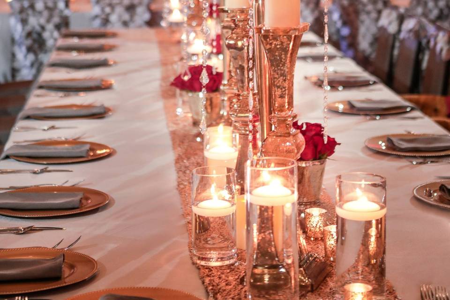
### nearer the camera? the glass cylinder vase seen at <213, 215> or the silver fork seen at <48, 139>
glass cylinder vase

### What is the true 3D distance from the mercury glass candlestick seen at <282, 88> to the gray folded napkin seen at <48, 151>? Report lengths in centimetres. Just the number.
101

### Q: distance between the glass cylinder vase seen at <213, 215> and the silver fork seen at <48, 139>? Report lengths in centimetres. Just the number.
116

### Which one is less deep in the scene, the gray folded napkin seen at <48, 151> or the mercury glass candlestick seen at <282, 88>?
mercury glass candlestick

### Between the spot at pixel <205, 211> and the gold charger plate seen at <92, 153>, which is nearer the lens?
spot at pixel <205, 211>

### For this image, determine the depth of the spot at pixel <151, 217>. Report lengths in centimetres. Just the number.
265

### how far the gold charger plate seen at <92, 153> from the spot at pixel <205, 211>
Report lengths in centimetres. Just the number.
93

